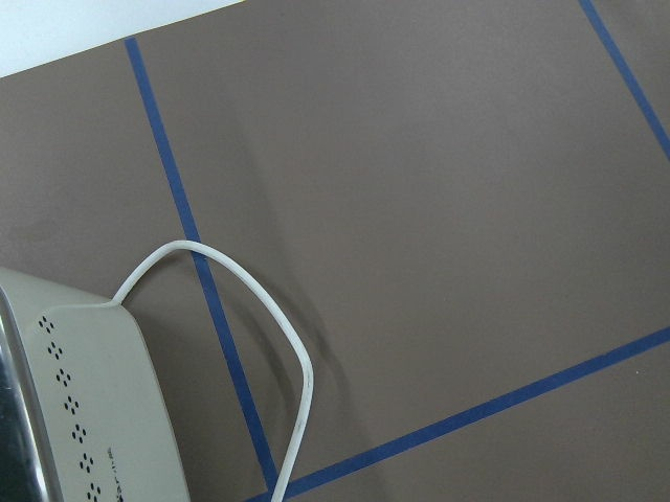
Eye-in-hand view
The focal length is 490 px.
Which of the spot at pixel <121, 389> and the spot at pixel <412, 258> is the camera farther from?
The spot at pixel <412, 258>.
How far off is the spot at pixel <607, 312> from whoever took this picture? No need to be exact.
38 cm.
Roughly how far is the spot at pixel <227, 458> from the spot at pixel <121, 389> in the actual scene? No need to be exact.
11 cm.
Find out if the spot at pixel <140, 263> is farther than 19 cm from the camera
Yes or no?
Yes.
